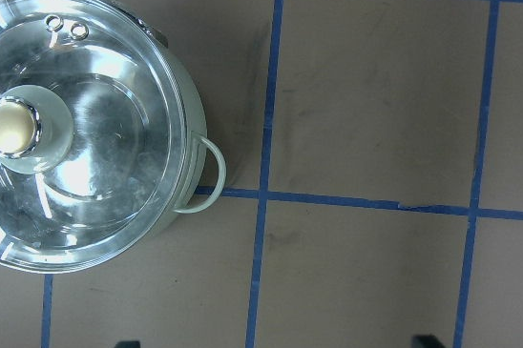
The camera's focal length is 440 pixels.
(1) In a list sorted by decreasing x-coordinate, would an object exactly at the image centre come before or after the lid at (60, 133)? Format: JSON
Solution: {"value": "before"}
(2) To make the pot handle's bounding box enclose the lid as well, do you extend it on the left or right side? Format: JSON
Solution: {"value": "left"}
